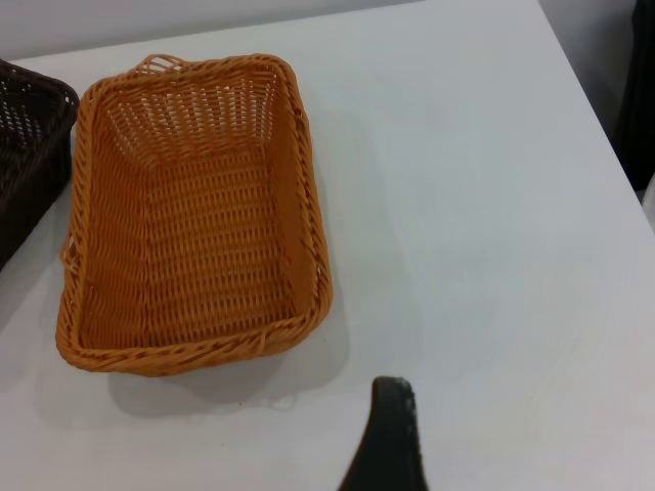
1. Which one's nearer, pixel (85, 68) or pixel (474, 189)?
pixel (474, 189)
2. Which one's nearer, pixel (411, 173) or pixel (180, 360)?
pixel (180, 360)
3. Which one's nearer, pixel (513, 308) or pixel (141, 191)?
pixel (513, 308)
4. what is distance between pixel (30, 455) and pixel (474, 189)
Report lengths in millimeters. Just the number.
399
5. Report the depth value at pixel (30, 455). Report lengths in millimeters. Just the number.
446
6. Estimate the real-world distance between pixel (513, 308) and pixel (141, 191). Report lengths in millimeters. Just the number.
340
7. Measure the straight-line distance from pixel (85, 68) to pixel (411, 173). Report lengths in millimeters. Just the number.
366
